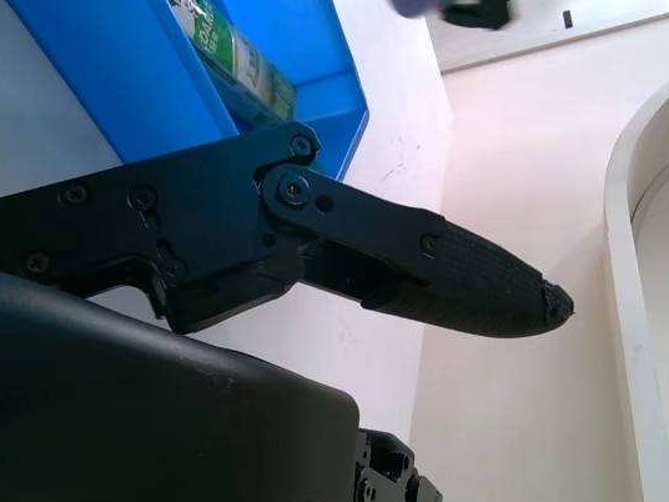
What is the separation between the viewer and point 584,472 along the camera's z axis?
523 millimetres

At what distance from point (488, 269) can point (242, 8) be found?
11.18 inches

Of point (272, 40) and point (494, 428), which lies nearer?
point (272, 40)

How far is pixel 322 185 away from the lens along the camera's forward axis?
3.44 inches

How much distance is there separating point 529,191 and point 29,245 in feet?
2.46

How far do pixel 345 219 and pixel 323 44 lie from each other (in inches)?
10.42

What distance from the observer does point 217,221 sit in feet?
0.27

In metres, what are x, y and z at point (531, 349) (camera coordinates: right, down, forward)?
(0.248, 0.124, 0.616)

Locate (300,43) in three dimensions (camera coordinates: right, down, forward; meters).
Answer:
(-0.022, -0.135, 0.322)

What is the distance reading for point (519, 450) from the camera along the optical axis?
1.838 feet

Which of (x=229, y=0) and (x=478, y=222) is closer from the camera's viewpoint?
(x=229, y=0)

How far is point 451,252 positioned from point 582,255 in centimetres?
63.4

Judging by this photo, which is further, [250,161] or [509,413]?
[509,413]

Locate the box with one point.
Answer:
[235, 64]

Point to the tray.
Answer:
[105, 58]

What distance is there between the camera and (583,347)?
0.59 meters

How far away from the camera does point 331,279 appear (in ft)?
0.32

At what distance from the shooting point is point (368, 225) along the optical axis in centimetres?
8.8

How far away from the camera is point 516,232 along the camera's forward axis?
708 millimetres
